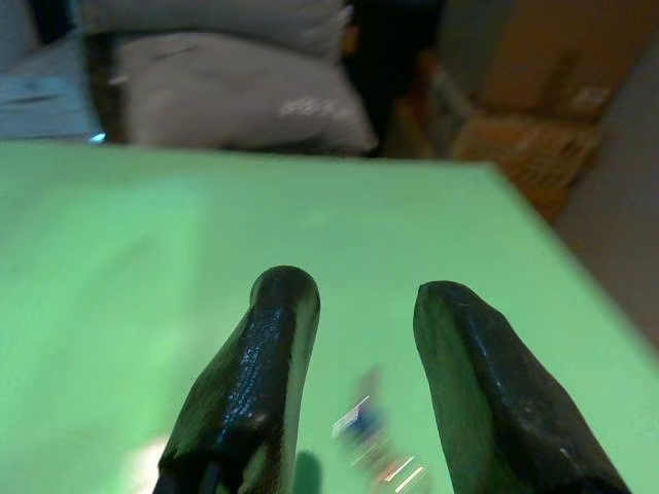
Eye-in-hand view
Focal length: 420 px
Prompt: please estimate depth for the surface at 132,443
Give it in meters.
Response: 0.223 meters from the camera.

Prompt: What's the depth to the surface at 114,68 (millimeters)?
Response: 648 millimeters.

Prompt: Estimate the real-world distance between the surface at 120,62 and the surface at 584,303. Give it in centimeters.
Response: Just about 70.4 centimeters.

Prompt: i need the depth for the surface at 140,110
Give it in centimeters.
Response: Estimated at 60.9 centimeters.

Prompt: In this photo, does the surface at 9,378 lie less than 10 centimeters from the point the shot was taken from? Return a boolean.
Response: False

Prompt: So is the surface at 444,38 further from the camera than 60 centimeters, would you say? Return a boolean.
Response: True

